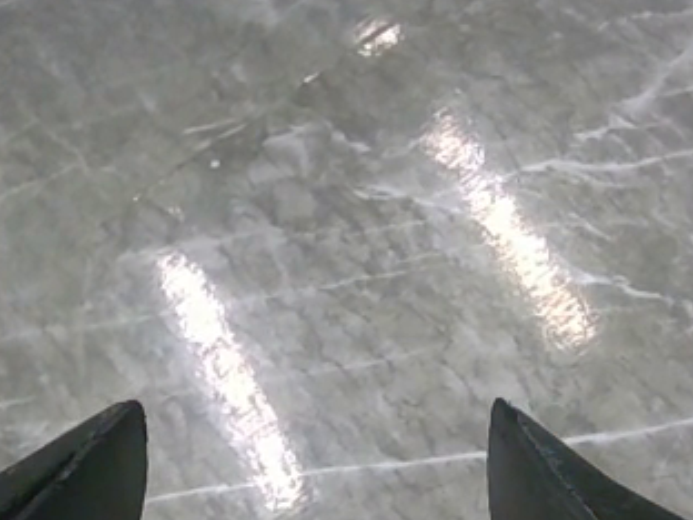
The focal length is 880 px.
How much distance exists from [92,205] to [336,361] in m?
0.139

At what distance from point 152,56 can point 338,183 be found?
11.6 cm

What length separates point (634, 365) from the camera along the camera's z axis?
1.027 feet

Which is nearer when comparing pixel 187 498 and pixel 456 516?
pixel 456 516

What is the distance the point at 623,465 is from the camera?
304 millimetres

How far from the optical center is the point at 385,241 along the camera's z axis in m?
0.353

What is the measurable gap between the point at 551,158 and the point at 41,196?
0.759 ft

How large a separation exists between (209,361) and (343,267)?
68 mm

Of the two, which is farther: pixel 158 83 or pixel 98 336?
pixel 158 83

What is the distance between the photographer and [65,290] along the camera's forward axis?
0.390 metres

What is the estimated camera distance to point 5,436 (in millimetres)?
378

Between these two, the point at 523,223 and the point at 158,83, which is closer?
the point at 523,223

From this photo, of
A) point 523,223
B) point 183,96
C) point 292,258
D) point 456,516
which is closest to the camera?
point 456,516

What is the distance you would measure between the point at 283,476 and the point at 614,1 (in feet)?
0.752

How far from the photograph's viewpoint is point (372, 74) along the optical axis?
0.376 metres

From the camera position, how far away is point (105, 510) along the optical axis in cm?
12.2

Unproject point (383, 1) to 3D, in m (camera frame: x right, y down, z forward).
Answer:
(0.016, -0.111, 0.384)

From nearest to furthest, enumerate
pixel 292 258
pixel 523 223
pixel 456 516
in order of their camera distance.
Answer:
pixel 456 516 < pixel 523 223 < pixel 292 258

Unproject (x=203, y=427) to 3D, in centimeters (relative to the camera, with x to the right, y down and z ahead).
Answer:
(-5.9, 6.9, 35.3)

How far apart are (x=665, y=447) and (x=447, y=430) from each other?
0.254 ft

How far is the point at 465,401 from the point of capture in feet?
1.071

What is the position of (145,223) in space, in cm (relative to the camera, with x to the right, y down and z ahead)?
(-8.9, -1.6, 38.8)

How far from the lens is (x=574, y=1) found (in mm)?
359
